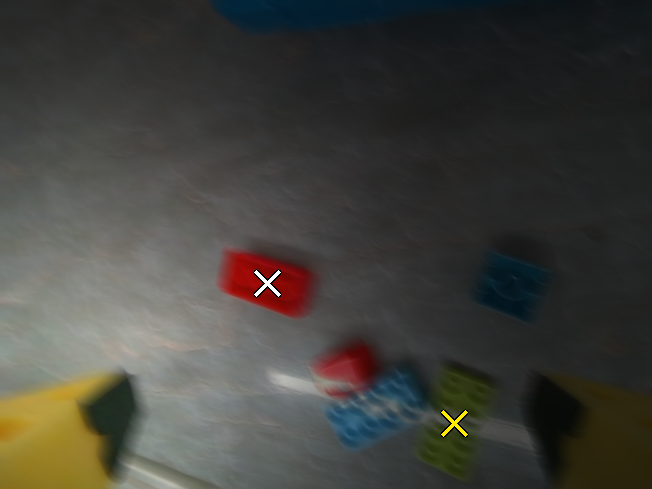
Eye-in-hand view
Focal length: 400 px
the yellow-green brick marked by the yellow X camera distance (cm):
24.8
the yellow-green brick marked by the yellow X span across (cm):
3.1
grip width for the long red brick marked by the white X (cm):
3.5
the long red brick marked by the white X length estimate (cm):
6.8
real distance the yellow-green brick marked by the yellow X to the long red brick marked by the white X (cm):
15.4
